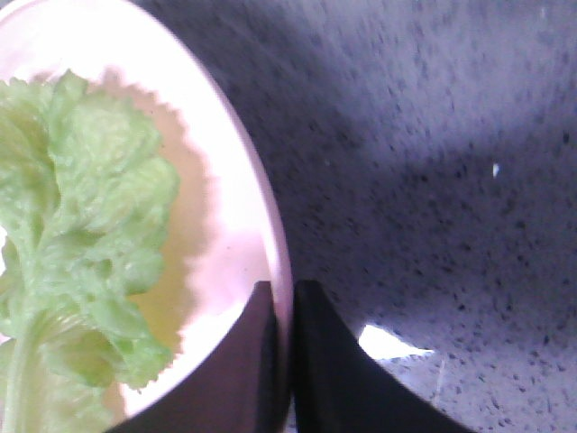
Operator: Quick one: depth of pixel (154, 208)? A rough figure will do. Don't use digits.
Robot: fifteen centimetres
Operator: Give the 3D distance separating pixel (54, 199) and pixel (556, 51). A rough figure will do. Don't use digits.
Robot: nineteen centimetres
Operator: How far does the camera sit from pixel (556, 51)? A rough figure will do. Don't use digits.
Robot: fifteen centimetres
